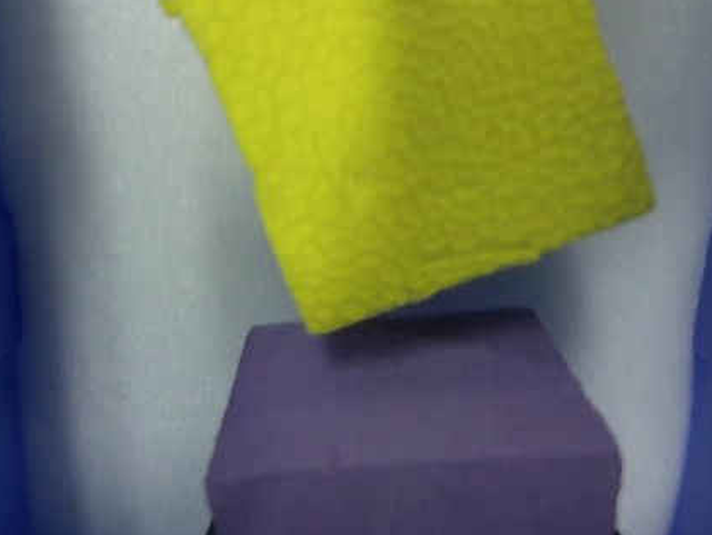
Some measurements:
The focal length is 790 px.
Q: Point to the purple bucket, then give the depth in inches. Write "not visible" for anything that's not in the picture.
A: not visible
